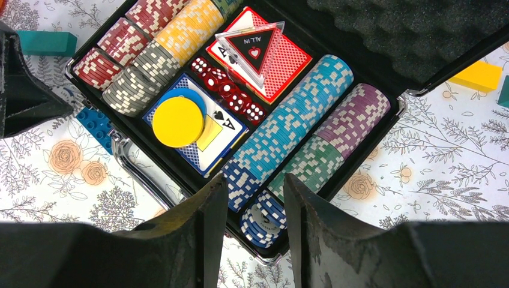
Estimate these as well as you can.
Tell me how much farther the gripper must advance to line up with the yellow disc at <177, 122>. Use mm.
98 mm

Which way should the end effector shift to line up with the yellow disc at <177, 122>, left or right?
Left

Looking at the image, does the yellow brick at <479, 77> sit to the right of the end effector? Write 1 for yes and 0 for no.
1

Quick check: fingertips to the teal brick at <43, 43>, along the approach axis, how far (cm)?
20 cm

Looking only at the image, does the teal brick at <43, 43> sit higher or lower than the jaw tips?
Higher

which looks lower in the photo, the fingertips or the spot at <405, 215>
The spot at <405, 215>

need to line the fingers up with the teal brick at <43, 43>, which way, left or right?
Left

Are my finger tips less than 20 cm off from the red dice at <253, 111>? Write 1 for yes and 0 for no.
1

